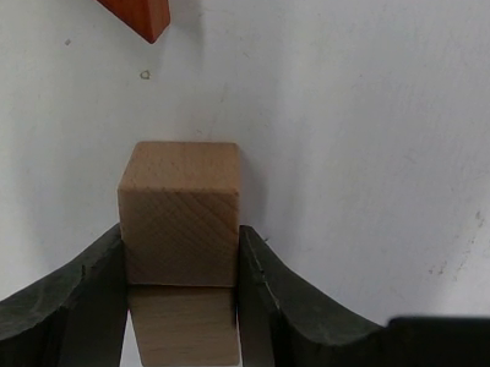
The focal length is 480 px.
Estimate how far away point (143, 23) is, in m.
0.099
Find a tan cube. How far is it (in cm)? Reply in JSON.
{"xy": [179, 192], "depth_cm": 11.5}
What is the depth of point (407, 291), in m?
0.161
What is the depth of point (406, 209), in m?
0.147
